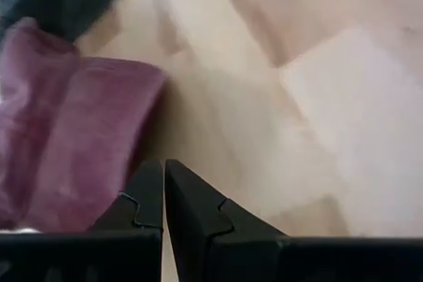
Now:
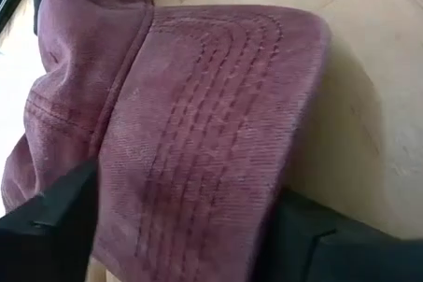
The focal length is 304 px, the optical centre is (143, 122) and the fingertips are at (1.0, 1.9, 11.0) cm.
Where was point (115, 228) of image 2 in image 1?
[55, 191]
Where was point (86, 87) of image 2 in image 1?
[37, 109]
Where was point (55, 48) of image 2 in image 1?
[13, 84]
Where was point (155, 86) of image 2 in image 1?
[79, 107]
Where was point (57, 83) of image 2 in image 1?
[17, 106]
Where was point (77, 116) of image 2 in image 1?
[31, 126]
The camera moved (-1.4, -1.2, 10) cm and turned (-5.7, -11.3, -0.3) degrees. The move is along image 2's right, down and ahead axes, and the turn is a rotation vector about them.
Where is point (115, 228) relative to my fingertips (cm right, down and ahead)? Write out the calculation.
Same point in image 1: (55, 191)
Lens distortion: small
Without the rotation = (55, 191) rotated by (5.7, 11.3, 0.3) degrees = (118, 158)
Shift in y = 158 − 228 = -70 px
Pixels from centre = 158 − 122 = 36 px
Depth = (focal length × move down − pixels from centre × move ahead) / shift = (304 × (-1.2) − 36 × 10) / (-70) = (-364.8 − 360) / (-70) = -724.8 / (-70) = 10.4 cm
Right of the camera = (x − centre x) × depth / focal length = (115 − 143) × 10.4 / 304 = -1.0 cm
Down from the camera = (y − centre y) × depth / focal length = (228 − 122) × 10.4 / 304 = 3.6 cm
From the fingertips = (right, down, depth) − fingertips = (-1.0, 3.6, 10.4) − (1.0, 1.9, 11.0) = (-2.0, 1.7, -0.6) cm
Between the fingers? maybe
